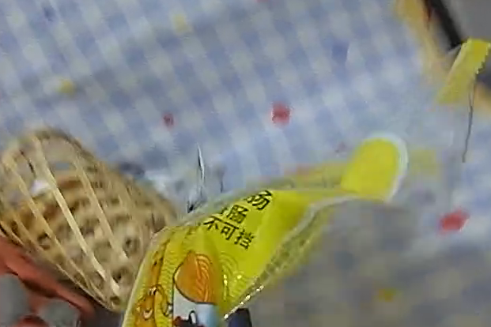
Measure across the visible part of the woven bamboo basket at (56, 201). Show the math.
Physical span ≈ 7.2 cm
Opposite edges: (42, 261), (106, 164)
Apparent span = √((106 - 42)² + (261 - 164)²) = 116 px
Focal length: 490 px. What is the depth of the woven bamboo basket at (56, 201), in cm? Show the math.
Depth = focal length × physical span / apparent span = 490 × 7.2 / 116 = 30.4 cm
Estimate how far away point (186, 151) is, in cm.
43.7
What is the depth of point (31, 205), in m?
0.297
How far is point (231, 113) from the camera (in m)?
0.422
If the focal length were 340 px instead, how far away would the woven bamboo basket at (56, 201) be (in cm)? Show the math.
Depth = focal length × physical span / apparent span = 340 × 7.2 / 116 = 21.1 cm
